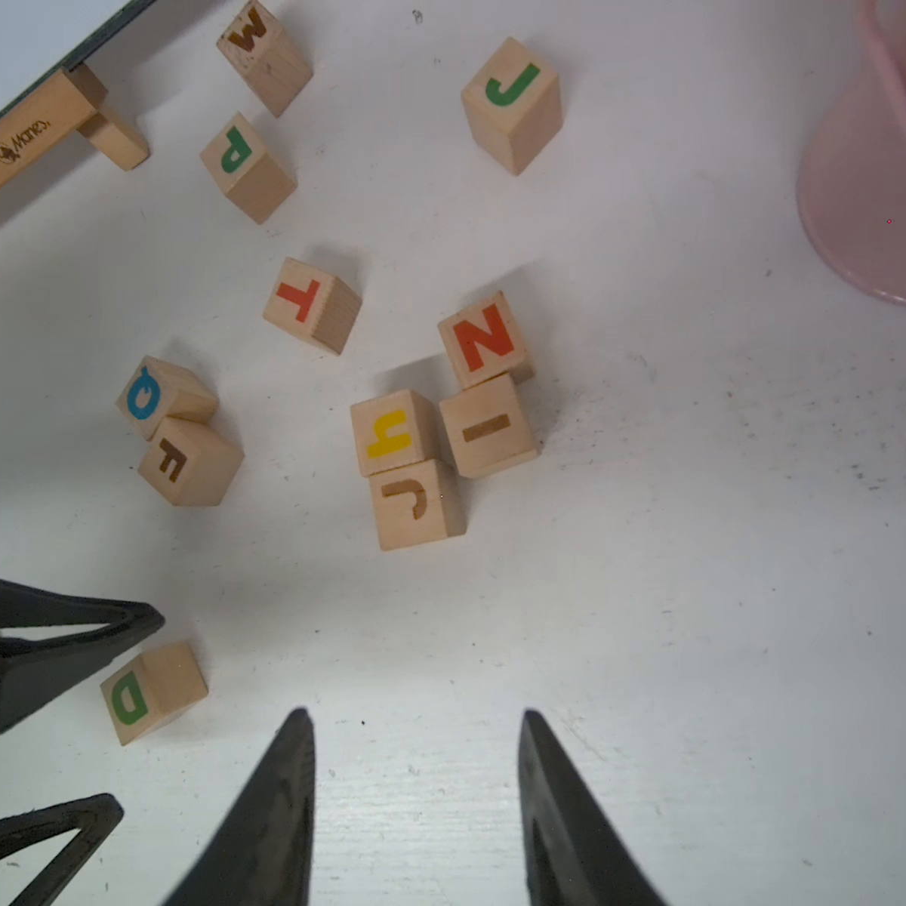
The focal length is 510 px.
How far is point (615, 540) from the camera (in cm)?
20.4
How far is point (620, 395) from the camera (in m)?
0.21
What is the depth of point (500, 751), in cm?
21.0
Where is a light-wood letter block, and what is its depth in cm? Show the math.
Location: (254, 180)
Endpoints: (222, 191), (269, 152)
Size in the image = sqrt((269 - 222)^2 + (191 - 152)^2) = 61 px
Real size ≈ 3.0 cm
Distance = focal length * real size / size in the image = 510 * 3.0 / 61 = 25.1 cm
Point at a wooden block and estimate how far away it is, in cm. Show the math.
Location: (510, 96)
Endpoints: (477, 72), (552, 137)
Size in the image = sqrt((552 - 477)^2 + (137 - 72)^2) = 99 px
Real size ≈ 4.0 cm
Distance = focal length * real size / size in the image = 510 * 4.0 / 99 = 20.6 cm
